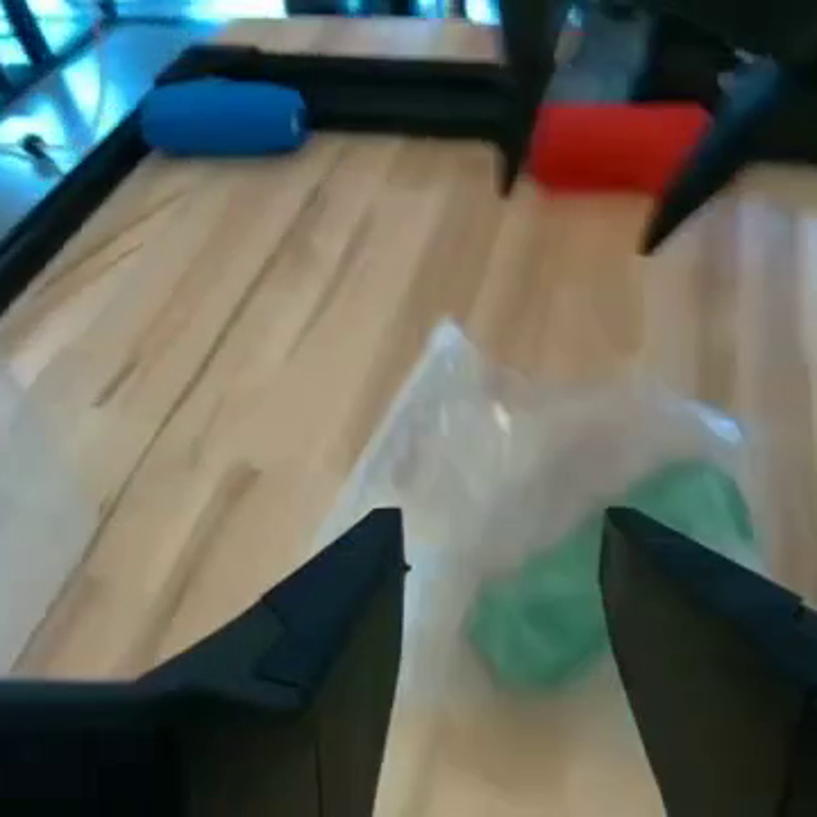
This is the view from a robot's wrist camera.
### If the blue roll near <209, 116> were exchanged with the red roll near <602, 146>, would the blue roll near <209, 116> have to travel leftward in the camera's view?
no

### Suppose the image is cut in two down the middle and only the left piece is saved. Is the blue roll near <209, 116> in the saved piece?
yes

